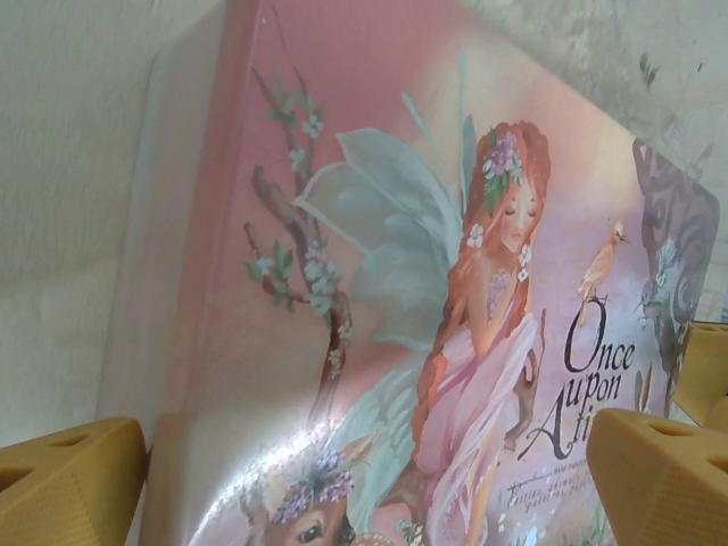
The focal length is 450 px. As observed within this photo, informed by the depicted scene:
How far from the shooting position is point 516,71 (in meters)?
0.103

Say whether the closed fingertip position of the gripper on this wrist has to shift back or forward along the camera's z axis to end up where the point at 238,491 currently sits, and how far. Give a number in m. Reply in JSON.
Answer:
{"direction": "back", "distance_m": 0.018}

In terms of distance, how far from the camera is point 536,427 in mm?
138

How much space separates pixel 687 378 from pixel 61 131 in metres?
0.302

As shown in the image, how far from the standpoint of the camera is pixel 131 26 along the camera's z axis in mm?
128

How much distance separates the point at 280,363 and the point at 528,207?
0.250 ft

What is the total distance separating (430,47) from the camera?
8.7cm

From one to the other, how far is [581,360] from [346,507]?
0.098 metres

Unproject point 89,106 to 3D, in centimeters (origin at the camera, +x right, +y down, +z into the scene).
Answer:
(-7.7, -4.7, 12.5)

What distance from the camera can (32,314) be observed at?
0.126 metres

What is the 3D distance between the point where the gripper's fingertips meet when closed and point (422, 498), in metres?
0.031

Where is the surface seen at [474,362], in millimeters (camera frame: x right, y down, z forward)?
(29, 23, 113)

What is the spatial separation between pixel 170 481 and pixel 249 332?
0.090 feet

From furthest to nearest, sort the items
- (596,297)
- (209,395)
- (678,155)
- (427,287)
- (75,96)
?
(678,155)
(596,297)
(75,96)
(427,287)
(209,395)

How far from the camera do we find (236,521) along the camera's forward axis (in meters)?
0.077

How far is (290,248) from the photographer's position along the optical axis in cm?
7.6

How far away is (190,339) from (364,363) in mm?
35

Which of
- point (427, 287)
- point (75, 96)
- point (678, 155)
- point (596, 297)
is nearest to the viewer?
point (427, 287)

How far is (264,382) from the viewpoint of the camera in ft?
0.252

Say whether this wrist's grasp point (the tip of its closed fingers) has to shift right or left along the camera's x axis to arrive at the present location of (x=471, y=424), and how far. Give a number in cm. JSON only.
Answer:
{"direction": "right", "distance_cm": 2.9}

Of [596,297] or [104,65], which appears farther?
[596,297]

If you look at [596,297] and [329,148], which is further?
[596,297]

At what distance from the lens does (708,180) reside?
0.435 m

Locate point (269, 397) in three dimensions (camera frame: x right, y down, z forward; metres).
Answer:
(-0.016, 0.022, 0.078)

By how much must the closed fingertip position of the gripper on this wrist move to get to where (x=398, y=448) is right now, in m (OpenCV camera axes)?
(0.008, 0.006, 0.007)

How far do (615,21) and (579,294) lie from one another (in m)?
0.240

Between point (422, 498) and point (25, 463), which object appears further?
point (422, 498)
